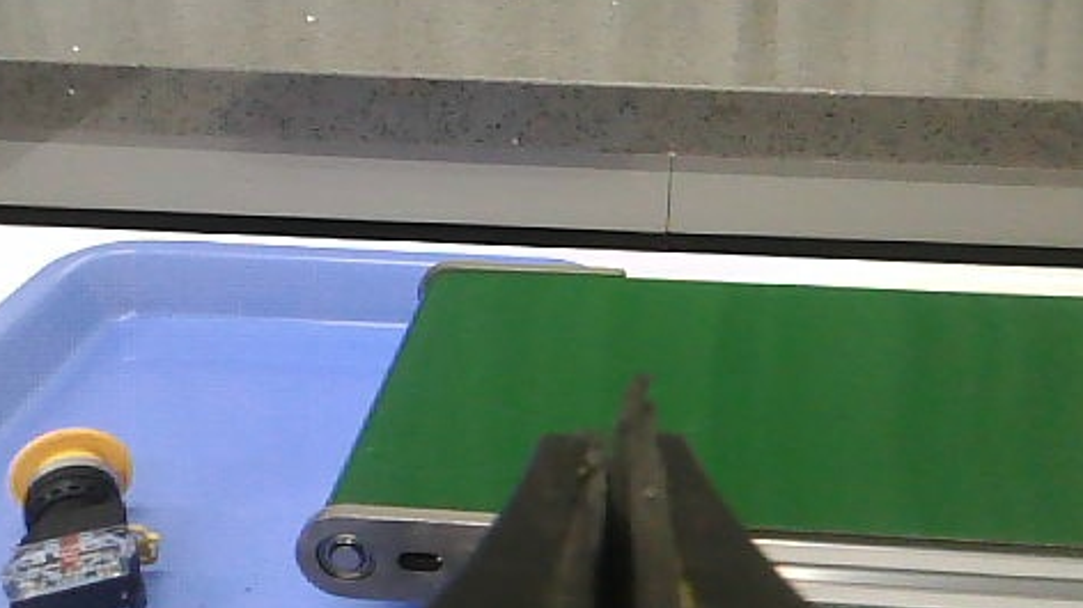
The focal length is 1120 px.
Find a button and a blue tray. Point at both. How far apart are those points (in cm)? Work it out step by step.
Button: at (69, 533), depth: about 35.0 cm
Blue tray: at (226, 347), depth: about 51.3 cm
Difference across the image: about 4.4 cm
Depth difference = 51.3 - 35.0 = 16.3 cm
Total distance = sqrt(difference across the image^2 + depth difference^2) = sqrt(4.4^2 + 16.3^2) = 16.9 cm
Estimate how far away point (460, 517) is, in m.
0.304
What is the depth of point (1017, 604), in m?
0.303
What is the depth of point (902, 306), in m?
0.425
